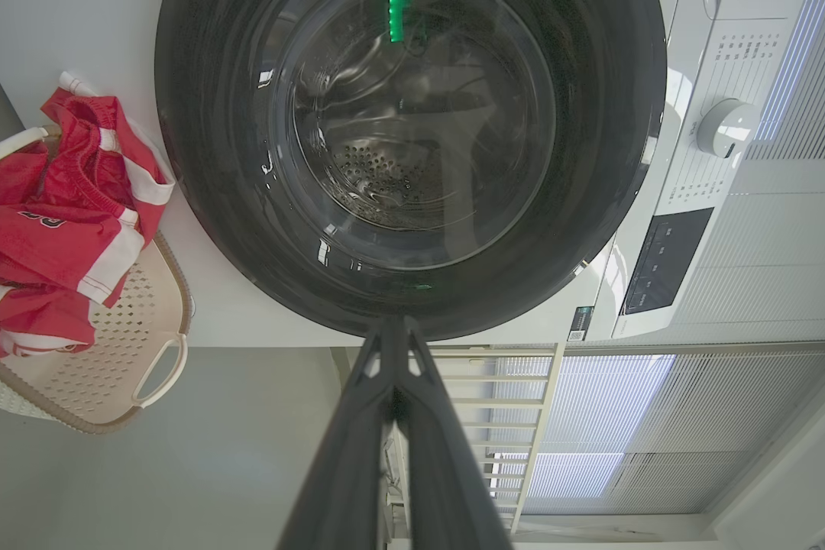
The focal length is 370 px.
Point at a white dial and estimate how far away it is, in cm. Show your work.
Position in the image: (723, 127)
Opposite edges: (718, 156), (737, 99)
Size in the image = √((737 - 718)² + (156 - 99)²) = 60 px
Real size ≈ 5.5 cm
Distance = focal length · real size / size in the image = 370 · 5.5 / 60 = 33.9 cm
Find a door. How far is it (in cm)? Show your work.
Position in the image: (225, 190)
Opposite edges: (176, 170), (644, 170)
Size in the image = 644 - 176 = 468 px
Real size ≈ 45.6 cm
Distance = focal length · real size / size in the image = 370 · 45.6 / 468 = 36.1 cm
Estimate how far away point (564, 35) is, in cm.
30.4
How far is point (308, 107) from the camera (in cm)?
40.1
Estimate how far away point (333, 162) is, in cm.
43.2
